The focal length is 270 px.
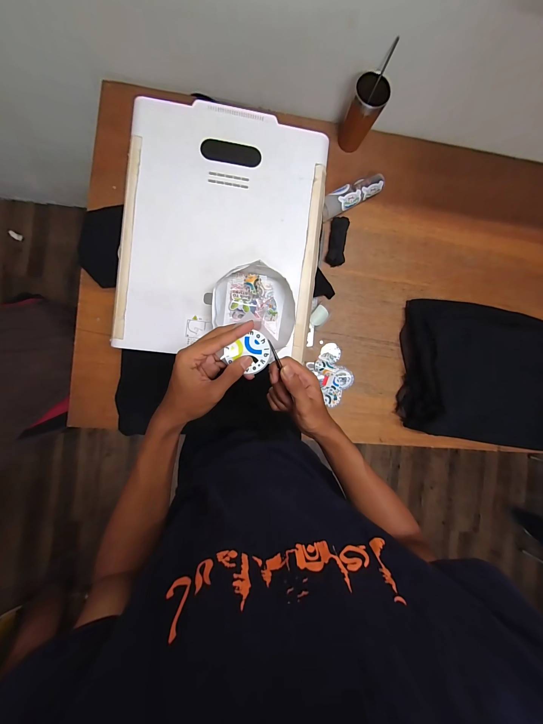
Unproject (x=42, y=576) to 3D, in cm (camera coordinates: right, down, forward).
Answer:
(-116.5, 109.4, 135.5)

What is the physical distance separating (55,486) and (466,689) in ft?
5.928

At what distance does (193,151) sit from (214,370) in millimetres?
478

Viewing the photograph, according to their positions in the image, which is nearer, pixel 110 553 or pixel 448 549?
pixel 110 553

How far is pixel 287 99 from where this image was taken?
80.2 centimetres

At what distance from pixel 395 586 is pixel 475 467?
72.52 inches

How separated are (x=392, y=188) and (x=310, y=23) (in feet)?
1.451

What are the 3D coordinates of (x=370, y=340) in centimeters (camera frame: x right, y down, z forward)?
(28.7, -6.2, 77.3)

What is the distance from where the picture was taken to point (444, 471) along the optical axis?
1.642 metres

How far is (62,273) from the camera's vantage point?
4.803 ft

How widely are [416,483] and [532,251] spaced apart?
4.466ft

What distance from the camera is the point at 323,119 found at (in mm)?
777

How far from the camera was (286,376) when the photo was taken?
0.352m

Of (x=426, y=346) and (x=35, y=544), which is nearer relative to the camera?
(x=426, y=346)

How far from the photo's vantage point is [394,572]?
26.3 centimetres

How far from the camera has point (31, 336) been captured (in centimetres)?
83.1

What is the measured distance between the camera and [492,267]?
2.597 ft

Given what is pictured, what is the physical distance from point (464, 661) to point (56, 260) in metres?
1.946

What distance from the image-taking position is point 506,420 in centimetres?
81.6

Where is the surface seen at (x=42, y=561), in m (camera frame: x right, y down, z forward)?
(-1.183, 1.029, 1.374)

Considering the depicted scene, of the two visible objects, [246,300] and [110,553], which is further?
[246,300]

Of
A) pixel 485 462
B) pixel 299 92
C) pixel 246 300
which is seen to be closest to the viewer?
pixel 246 300

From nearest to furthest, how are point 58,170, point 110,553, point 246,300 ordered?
1. point 110,553
2. point 246,300
3. point 58,170
